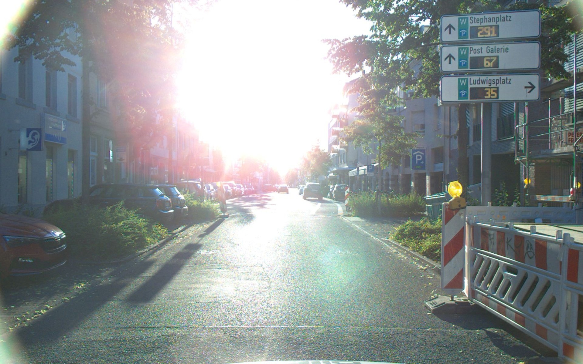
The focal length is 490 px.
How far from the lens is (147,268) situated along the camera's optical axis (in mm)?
9164

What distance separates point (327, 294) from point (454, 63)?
17.2 feet

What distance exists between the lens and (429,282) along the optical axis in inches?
307

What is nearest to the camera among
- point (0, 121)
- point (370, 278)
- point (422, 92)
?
point (370, 278)

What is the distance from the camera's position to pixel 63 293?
6.95 metres

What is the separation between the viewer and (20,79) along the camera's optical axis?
750 inches

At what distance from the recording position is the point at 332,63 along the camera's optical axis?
1322 cm

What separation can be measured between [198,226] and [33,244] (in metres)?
9.90

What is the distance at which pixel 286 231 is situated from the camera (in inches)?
603

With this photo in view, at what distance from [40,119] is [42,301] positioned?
15935 mm

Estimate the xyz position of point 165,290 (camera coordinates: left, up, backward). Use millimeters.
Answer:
(1857, -1519, -6988)

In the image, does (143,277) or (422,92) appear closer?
(143,277)

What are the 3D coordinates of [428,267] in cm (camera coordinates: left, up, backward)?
(-245, -157, -909)

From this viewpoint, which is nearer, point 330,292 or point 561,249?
point 561,249

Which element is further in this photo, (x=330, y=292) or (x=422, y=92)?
(x=422, y=92)

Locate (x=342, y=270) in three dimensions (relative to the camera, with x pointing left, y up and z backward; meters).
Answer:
(-0.81, -1.54, -8.71)

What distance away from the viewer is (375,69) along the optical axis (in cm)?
1350

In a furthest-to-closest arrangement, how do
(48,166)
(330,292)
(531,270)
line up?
1. (48,166)
2. (330,292)
3. (531,270)

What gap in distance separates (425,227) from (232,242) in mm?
4853

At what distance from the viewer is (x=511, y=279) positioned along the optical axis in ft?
16.8

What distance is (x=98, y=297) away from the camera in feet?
22.0

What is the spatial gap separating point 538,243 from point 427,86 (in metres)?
8.98

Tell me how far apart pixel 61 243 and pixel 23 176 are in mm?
14173
